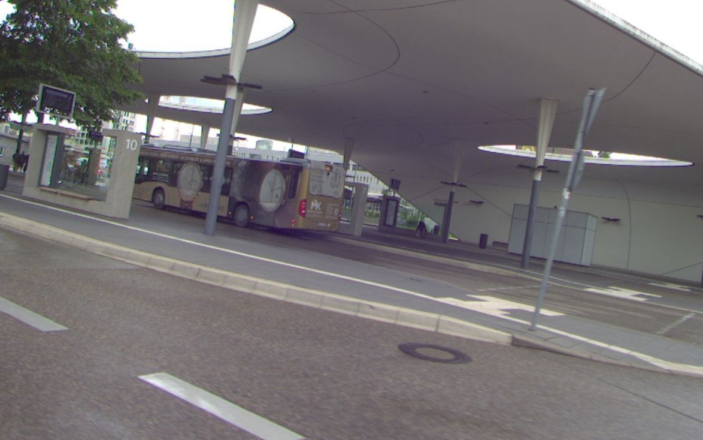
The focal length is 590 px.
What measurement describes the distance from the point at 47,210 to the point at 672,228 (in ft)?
131

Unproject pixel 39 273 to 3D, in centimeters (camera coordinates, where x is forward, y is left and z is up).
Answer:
(848, 440, -71)

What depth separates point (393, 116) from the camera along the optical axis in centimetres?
3304

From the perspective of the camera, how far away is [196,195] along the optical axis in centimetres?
2686

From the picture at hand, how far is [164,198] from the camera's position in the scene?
28405mm

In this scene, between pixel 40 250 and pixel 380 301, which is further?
pixel 40 250

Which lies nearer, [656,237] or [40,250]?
[40,250]

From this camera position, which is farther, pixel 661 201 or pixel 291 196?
pixel 661 201

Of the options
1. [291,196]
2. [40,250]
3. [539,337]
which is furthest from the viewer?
[291,196]

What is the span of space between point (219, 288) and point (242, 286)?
1.25ft

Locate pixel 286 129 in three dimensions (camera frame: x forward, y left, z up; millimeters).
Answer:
(46180, 5067, 6825)

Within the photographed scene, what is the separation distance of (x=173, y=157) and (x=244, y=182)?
5092 millimetres

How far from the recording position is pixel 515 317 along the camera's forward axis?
32.8ft

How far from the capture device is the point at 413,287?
1206 centimetres

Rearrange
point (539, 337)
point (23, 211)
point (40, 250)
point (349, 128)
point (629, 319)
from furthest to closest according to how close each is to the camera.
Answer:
point (349, 128), point (23, 211), point (629, 319), point (40, 250), point (539, 337)

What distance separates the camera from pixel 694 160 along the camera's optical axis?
30680 mm

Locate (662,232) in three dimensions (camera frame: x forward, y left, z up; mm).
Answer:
(42010, -22361, -896)

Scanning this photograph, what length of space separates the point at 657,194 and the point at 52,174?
3888 cm

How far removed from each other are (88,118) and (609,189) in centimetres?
3617

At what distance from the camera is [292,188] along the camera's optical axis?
23.4 m

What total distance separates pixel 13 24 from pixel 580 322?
2446 cm

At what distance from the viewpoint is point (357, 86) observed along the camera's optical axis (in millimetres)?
27036

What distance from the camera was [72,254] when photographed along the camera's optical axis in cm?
1075
